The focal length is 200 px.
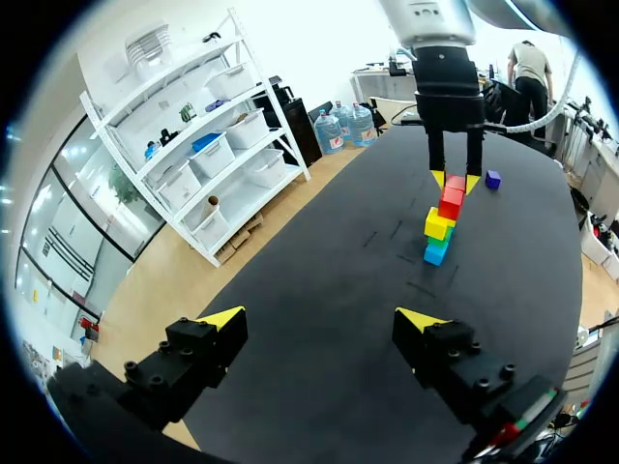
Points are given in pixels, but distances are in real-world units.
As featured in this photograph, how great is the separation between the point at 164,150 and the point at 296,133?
3.730 feet

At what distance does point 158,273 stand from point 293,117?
209.7 cm

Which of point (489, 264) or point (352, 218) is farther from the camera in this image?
point (352, 218)

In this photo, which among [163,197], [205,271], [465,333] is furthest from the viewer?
[205,271]

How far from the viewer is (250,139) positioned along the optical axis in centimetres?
128.7

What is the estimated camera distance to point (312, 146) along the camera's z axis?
6.033 feet

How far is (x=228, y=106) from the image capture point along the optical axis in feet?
3.373

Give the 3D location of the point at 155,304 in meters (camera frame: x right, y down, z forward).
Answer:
(-1.575, 0.654, 1.411)

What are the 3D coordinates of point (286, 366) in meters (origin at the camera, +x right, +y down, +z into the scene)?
(-0.048, 0.196, 0.257)

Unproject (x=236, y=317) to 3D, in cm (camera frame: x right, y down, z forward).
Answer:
(-4.4, 4.4, 9.7)

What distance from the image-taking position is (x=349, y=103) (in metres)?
2.175

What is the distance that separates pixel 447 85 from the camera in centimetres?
13.1

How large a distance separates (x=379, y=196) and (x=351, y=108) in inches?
67.69

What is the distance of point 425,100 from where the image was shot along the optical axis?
156 mm

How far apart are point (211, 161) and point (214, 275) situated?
0.846 meters

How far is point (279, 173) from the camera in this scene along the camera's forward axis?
5.205ft

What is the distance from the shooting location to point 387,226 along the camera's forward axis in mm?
365

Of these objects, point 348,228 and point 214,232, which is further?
point 214,232

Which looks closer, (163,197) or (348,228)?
(348,228)

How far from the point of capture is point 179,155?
4.067 ft

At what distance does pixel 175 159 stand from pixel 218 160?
0.473m

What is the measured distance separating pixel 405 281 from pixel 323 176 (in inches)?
62.53

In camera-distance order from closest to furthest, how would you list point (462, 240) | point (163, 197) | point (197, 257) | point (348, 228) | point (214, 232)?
point (462, 240), point (348, 228), point (163, 197), point (214, 232), point (197, 257)
